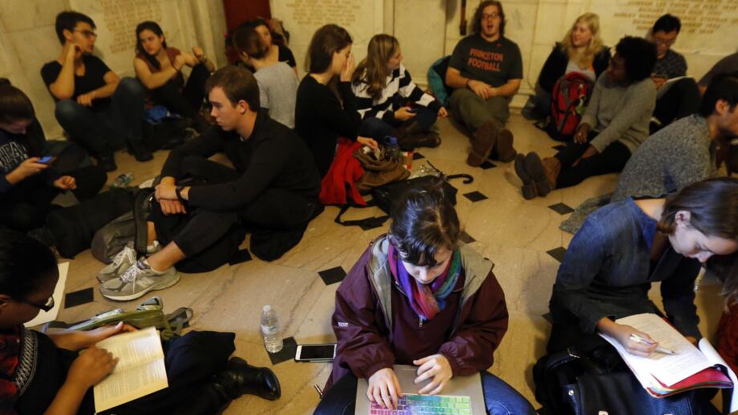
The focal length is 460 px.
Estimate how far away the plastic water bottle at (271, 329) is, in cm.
217.2
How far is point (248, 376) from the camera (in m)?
1.922
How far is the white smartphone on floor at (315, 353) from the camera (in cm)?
215.6
